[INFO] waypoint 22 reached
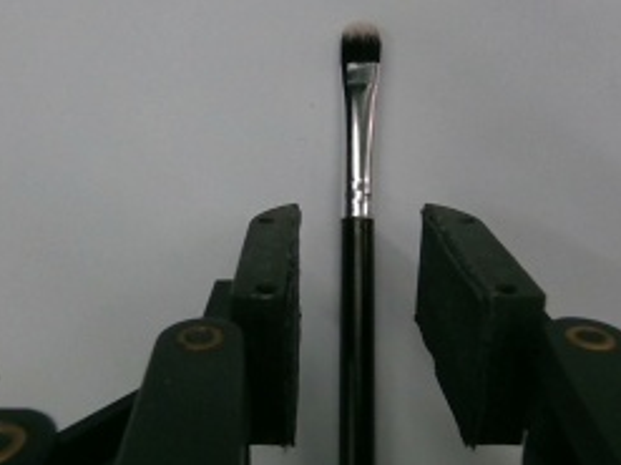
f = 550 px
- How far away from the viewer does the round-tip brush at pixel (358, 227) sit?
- 123 mm
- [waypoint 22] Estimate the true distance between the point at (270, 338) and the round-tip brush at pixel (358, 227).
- 54 mm
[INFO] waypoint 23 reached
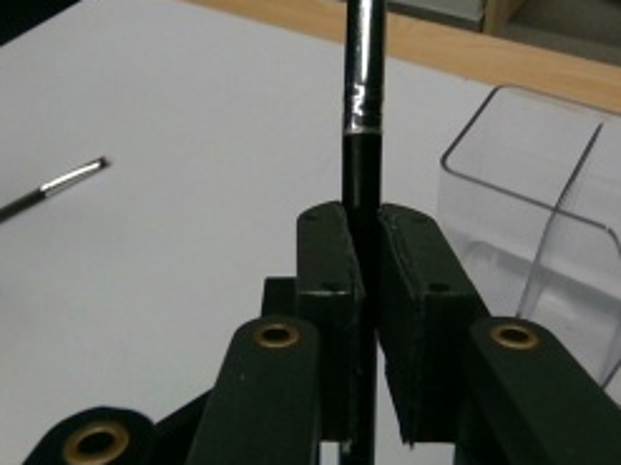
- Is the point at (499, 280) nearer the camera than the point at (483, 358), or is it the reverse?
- the point at (483, 358)
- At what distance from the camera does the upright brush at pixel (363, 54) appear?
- 90 mm
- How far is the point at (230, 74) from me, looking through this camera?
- 440 mm
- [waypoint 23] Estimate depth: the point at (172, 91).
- 431 mm
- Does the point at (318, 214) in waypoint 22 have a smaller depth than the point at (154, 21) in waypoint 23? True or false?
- true
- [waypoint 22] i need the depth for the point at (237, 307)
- 73 mm
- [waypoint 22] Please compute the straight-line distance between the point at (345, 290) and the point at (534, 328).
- 50 mm
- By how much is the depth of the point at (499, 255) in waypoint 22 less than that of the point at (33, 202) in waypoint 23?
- 281 mm
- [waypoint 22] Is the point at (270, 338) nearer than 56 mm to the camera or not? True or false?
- false
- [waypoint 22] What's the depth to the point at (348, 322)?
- 114 mm
